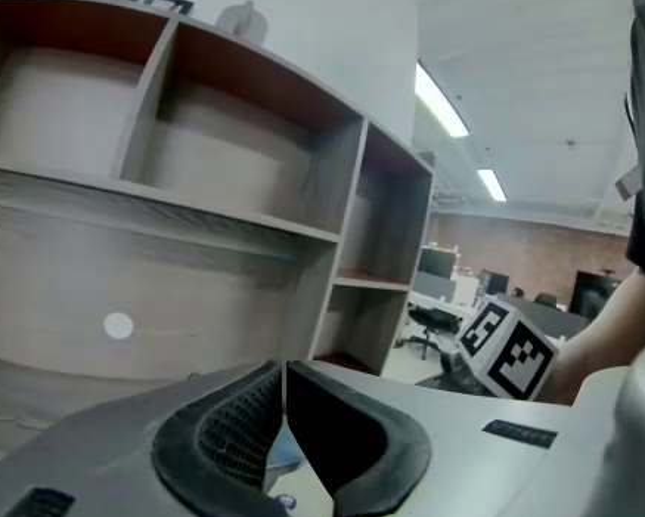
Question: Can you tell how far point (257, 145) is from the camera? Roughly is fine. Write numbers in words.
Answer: Thirty-six centimetres.

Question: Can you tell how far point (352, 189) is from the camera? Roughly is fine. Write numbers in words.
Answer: Thirty-five centimetres.

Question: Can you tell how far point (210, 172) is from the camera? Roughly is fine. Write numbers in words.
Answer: Thirty-two centimetres.

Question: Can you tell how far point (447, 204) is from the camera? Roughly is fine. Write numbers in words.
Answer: Four hundred sixty-one centimetres.

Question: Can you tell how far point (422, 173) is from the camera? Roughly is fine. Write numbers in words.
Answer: Fifty centimetres.

